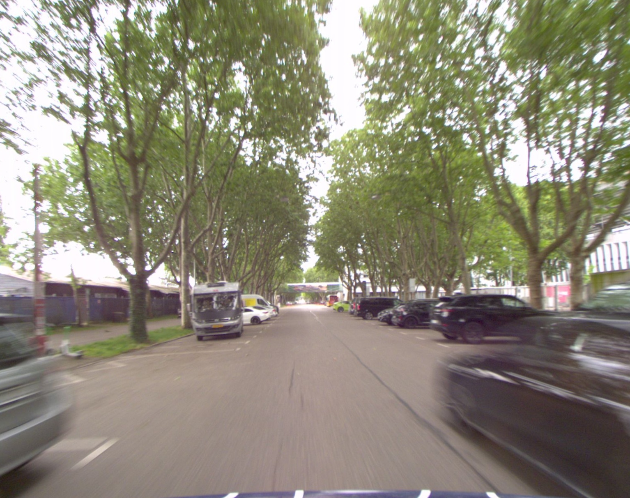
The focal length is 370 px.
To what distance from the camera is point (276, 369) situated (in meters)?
9.21

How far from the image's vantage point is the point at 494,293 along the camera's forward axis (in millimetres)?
46599

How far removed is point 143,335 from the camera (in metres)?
16.3

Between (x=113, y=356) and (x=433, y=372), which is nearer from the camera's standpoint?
(x=433, y=372)

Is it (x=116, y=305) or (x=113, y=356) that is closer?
(x=113, y=356)

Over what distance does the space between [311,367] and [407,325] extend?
40.5ft

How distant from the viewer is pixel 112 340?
16.4 metres

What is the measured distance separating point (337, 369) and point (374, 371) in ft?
2.94

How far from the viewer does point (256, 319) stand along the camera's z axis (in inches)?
1089

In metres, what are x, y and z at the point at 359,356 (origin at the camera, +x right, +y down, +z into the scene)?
(1.29, 3.17, 10.76)

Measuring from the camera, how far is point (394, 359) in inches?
406

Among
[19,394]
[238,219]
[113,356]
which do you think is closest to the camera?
[19,394]

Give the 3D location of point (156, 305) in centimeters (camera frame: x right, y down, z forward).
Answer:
(-1687, 605, 3852)

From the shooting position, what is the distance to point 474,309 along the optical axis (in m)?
13.3

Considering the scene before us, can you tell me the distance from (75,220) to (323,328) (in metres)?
20.1

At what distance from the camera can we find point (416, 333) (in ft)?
60.0

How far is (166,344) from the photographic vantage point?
671 inches

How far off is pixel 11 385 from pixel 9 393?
96 mm

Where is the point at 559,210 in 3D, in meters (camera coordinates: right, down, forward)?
(17.29, -2.55, 28.02)

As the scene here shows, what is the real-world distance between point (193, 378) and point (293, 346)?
227 inches

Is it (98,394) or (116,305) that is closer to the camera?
(98,394)

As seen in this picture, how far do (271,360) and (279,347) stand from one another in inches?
115

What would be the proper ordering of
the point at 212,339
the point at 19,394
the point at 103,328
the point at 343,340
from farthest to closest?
the point at 103,328, the point at 212,339, the point at 343,340, the point at 19,394
